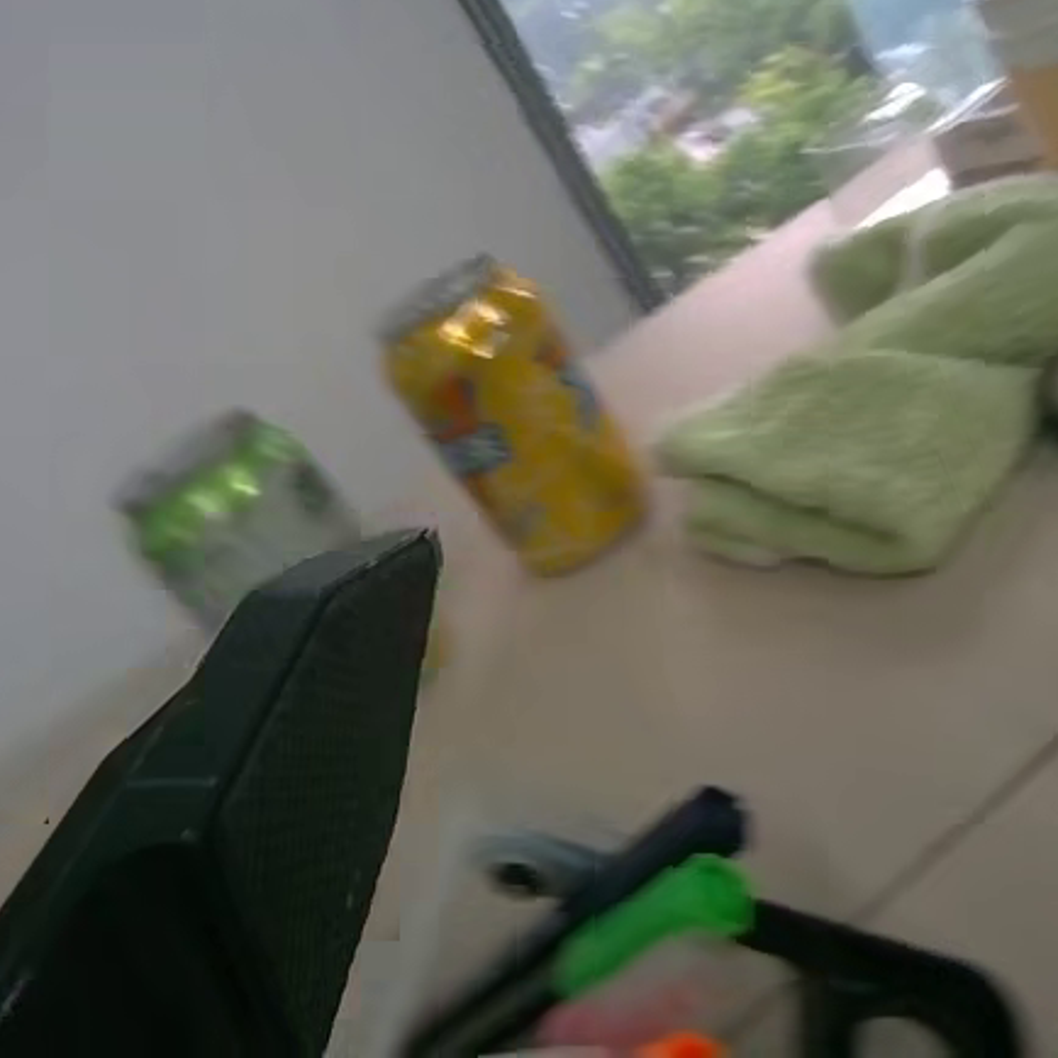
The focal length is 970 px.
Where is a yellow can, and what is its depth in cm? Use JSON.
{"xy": [486, 374], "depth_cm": 29.5}
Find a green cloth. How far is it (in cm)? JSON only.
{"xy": [859, 454], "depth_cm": 27.5}
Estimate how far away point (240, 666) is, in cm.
6.8
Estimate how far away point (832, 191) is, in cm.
50.8
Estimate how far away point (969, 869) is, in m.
0.183
